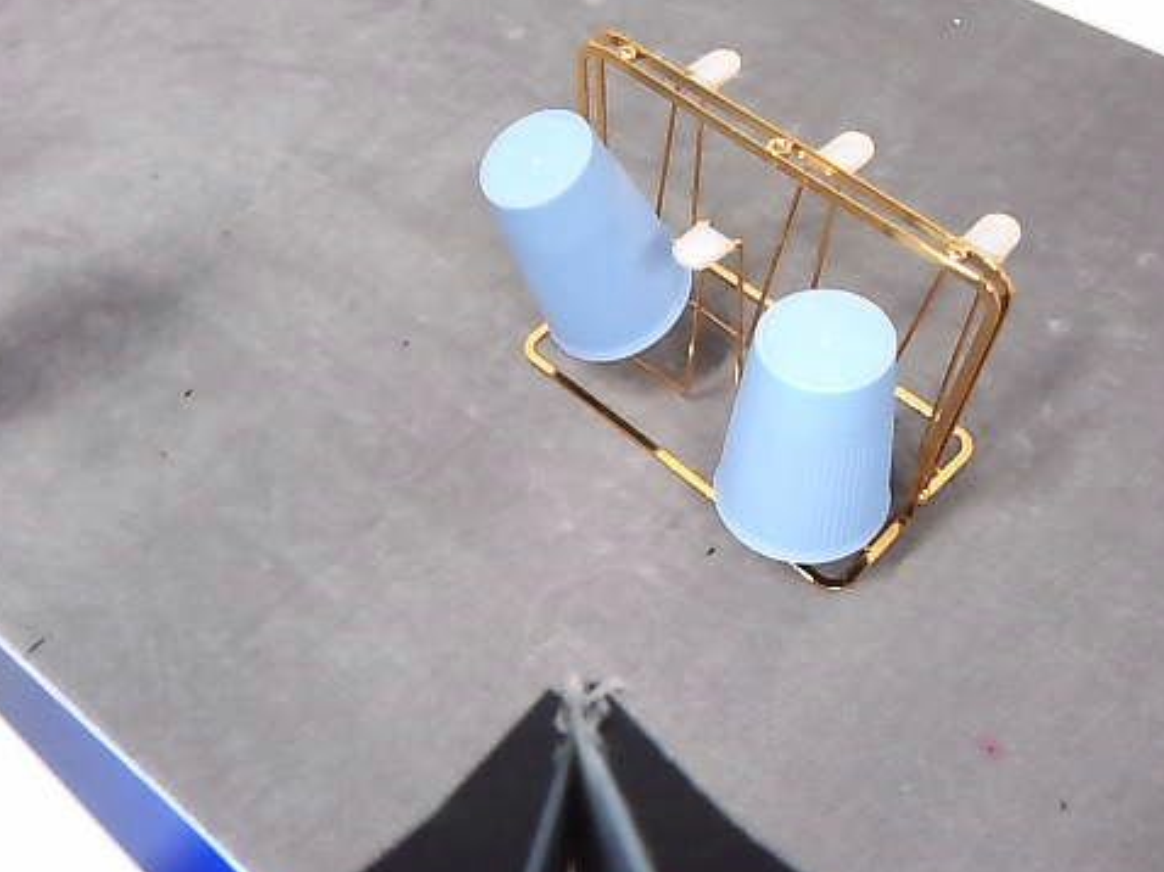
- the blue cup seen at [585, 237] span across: 6.3 cm
